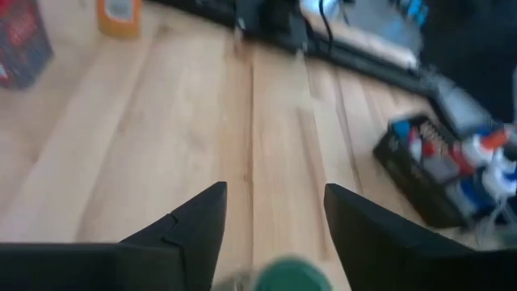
From the fingertips, how would one move along the gripper's axes to arrive at the yellow bottle in inches? Answer in a sentence.
=> I can touch the yellow bottle with my fingertips by moving 6.4 in left, 3.6 in up and 9.0 in forward.
The white cap near [478, 154] sits on which side of the fingers, left or right? Answer in a sentence.
=> From the hand's current position, the white cap near [478, 154] is to the right.
how far is the white cap near [478, 154] in front of gripper along the direction its pointing
(in inches) Answer in a sentence.
=> Only counting the approach direction, the white cap near [478, 154] is forward of the fingertip plane by 6.9 in.
